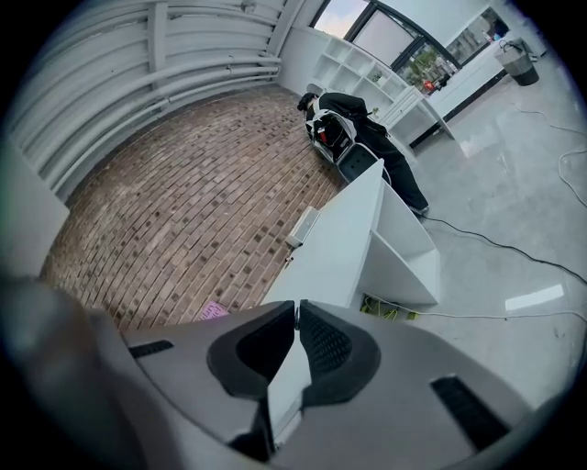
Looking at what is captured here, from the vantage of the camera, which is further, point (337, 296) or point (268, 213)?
point (268, 213)

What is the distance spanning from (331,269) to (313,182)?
987mm

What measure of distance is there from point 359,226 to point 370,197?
11.9 cm

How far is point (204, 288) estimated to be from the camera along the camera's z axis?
63.1 centimetres

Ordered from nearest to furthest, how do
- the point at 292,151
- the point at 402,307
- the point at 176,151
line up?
1. the point at 402,307
2. the point at 176,151
3. the point at 292,151

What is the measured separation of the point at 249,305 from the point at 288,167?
1066 millimetres

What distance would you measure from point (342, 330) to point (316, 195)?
1.15 metres

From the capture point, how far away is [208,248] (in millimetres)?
704

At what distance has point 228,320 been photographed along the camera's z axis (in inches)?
2.70

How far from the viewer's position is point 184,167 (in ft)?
2.52

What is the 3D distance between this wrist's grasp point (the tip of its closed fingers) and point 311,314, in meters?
0.03

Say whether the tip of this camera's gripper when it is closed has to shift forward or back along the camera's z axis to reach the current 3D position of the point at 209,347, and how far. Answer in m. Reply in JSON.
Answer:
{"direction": "back", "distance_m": 0.063}

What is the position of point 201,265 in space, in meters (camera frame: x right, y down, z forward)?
(-0.520, 0.176, 0.661)

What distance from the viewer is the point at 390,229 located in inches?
27.59

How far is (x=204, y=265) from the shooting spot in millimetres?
666

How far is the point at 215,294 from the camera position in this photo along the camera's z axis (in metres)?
0.65

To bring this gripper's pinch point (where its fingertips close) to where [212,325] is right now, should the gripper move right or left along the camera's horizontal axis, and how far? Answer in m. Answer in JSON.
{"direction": "left", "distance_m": 0.039}

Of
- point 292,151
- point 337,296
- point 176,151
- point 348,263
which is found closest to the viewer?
point 337,296

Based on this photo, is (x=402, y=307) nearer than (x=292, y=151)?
Yes

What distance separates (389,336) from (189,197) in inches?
40.46

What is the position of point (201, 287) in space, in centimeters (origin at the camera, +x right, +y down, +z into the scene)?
(-50.7, 28.9, 62.6)

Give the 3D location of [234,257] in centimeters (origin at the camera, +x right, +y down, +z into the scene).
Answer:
(-35.6, 13.7, 74.7)

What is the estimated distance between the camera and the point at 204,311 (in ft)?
1.87

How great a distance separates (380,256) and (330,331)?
512 mm

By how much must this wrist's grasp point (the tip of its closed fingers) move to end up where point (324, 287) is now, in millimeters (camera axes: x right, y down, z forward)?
(73, 79, 214)

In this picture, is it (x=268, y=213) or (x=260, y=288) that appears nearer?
(x=260, y=288)

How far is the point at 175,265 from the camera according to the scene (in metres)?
0.60
